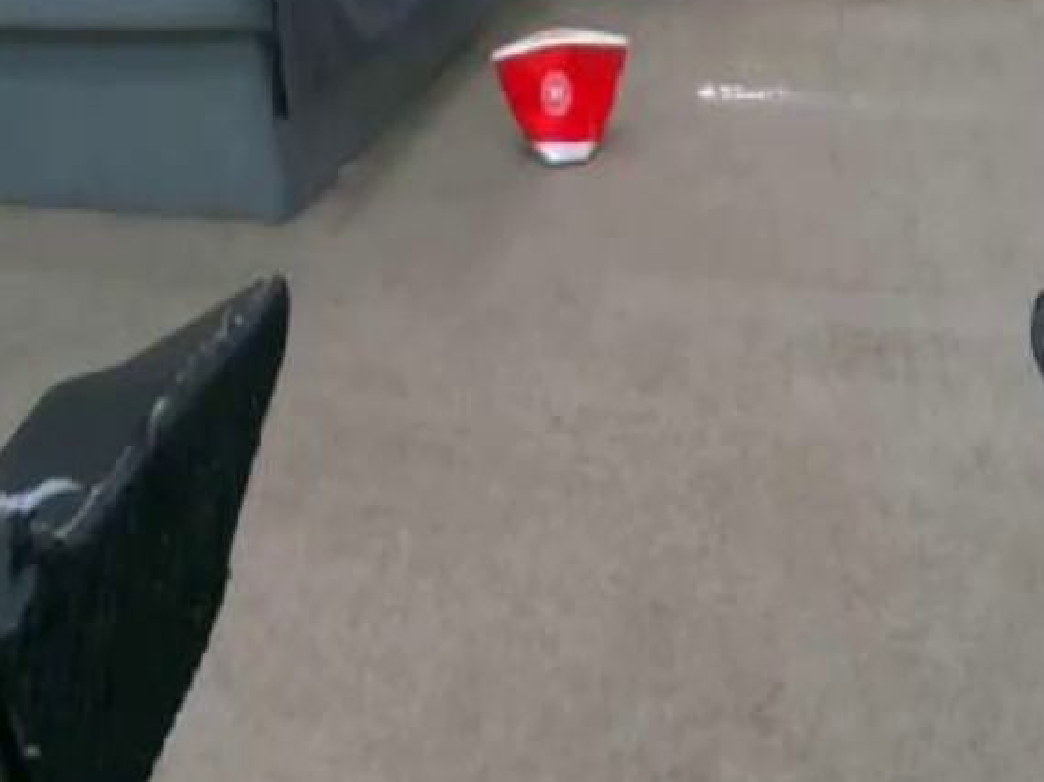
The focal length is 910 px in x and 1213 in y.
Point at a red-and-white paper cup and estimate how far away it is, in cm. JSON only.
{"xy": [557, 74], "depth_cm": 99.5}
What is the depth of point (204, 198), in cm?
97.7
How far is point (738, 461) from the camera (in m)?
0.619
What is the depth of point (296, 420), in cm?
67.6
